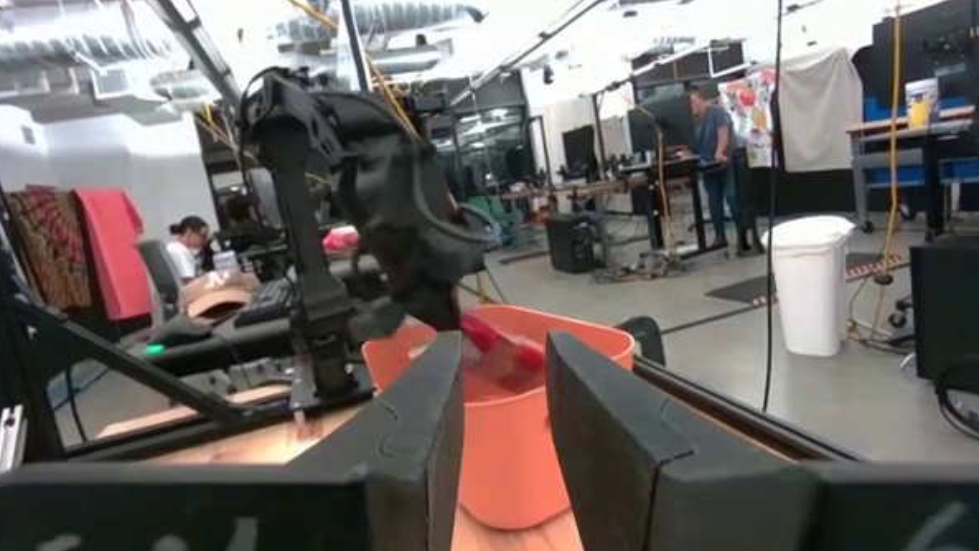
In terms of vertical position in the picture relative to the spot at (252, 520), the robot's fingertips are further up.
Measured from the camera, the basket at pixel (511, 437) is 39.8 centimetres away.
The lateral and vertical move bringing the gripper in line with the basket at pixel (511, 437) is 2.7 centimetres right and 21.0 centimetres down.
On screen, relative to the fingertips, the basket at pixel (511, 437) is lower.
